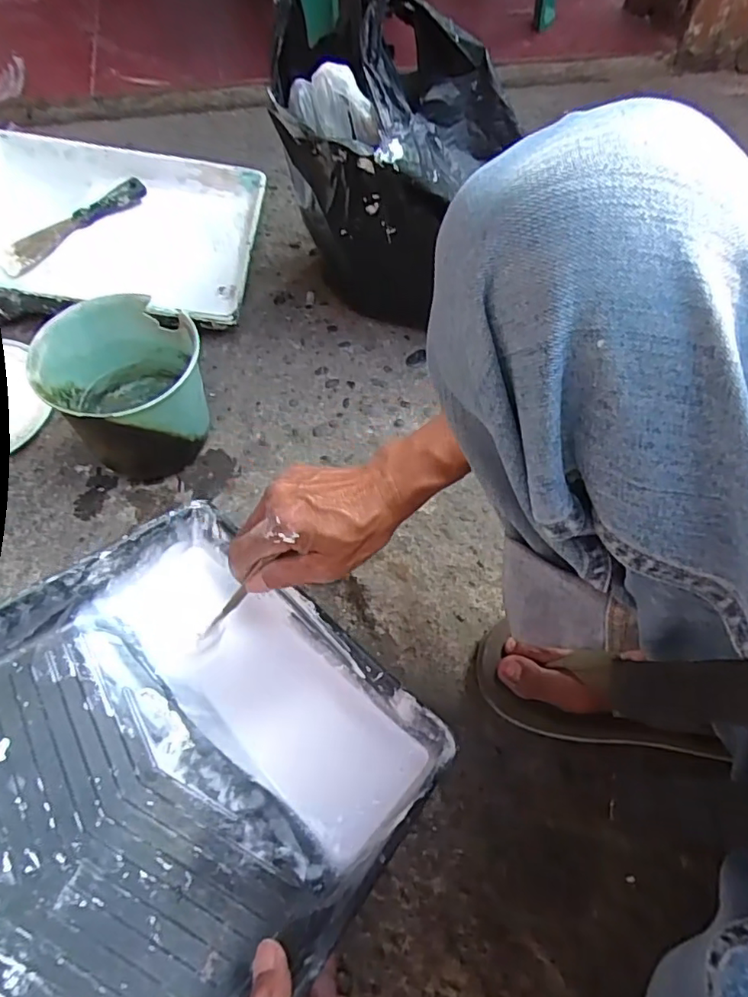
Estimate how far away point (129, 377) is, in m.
0.471
